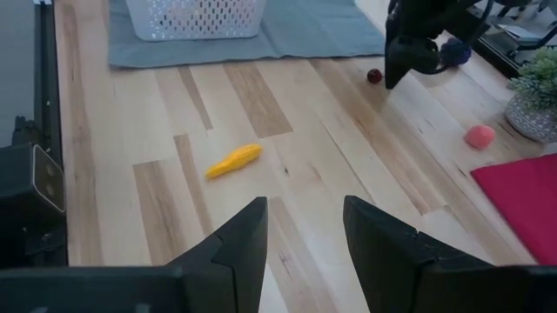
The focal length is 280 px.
### If I flick the dark red fruit at x=374, y=74 sideways toward whichever left-or-right border of the image is closest, does it go right or left?
Right

### Which direction, right or left, do you sweep the dark red fruit at x=374, y=74 to get it farther from the gripper, as the camera sees it?
Right

